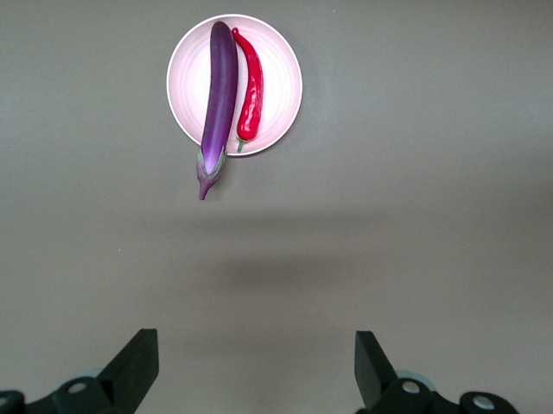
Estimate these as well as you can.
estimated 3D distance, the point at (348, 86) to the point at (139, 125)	32.8 cm
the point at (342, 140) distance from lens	52.3 cm
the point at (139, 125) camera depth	51.8 cm
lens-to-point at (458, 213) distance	54.1 cm
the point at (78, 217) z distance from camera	54.3 cm
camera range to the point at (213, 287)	56.4 cm
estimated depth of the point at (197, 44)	48.5 cm
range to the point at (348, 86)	50.9 cm
